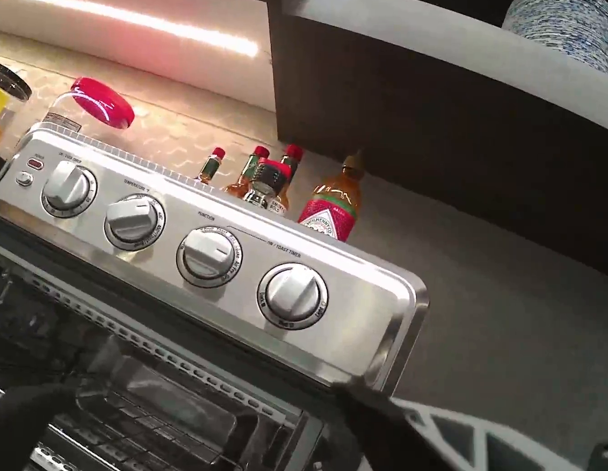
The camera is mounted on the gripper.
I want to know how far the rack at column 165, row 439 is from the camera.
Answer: approx. 32.7 centimetres
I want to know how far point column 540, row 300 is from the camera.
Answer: approx. 73.1 centimetres
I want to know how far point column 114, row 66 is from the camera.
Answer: approx. 84.5 centimetres
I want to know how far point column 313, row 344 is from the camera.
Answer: approx. 31.2 centimetres
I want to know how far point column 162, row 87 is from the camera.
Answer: approx. 83.3 centimetres
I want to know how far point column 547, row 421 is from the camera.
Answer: approx. 67.1 centimetres
